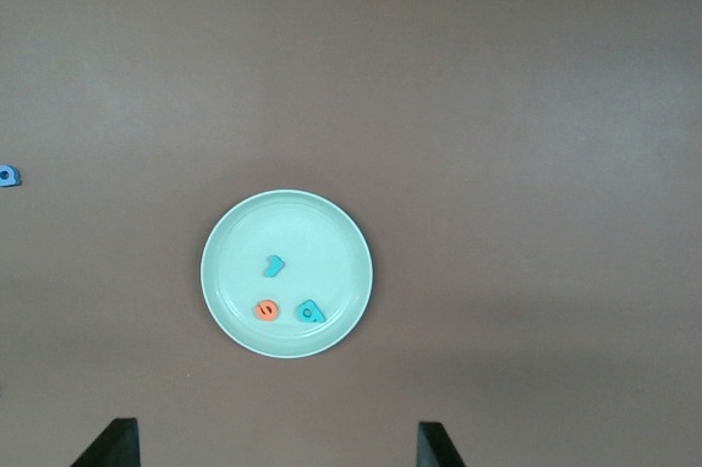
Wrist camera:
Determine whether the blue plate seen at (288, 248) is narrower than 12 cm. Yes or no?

no

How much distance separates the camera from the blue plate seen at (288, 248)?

around 56.5 cm

